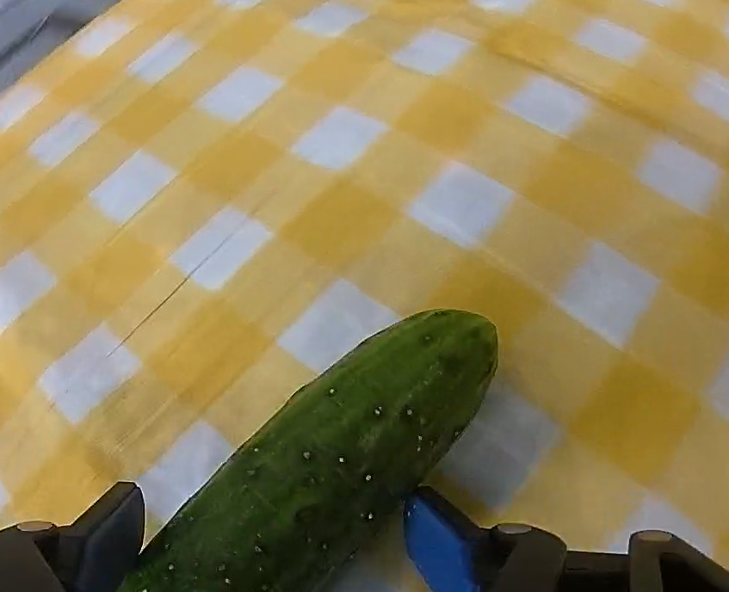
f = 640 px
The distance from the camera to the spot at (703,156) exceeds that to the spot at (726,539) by 7.0 centimetres.
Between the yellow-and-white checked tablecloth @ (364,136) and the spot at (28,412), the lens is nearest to the spot at (28,412).
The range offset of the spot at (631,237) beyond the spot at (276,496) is 7.3 centimetres.
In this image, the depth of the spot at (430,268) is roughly 20.6 centimetres.
